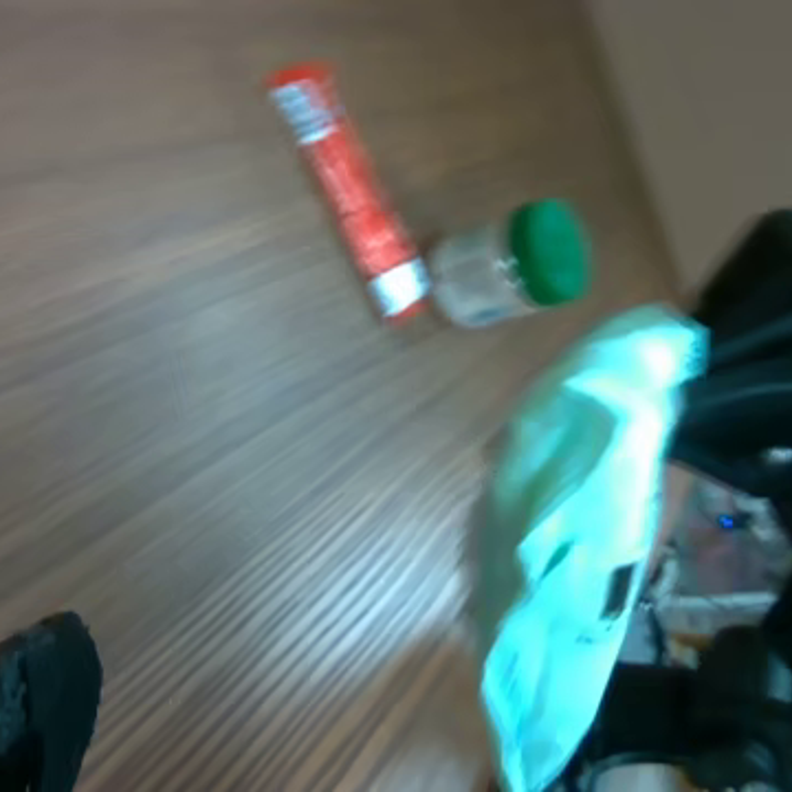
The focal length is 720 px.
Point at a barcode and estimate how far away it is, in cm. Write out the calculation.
Position in the image: (306, 113)
Edges: (289, 86), (320, 139)
Apparent span = √((320 − 289)² + (139 − 86)²) = 61 px
Real span ≈ 3.2 cm
Depth = focal length × real span / apparent span = 720 × 3.2 / 61 = 37.8 cm
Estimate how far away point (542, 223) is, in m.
0.423
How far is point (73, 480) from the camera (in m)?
0.266
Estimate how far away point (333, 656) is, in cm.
35.0
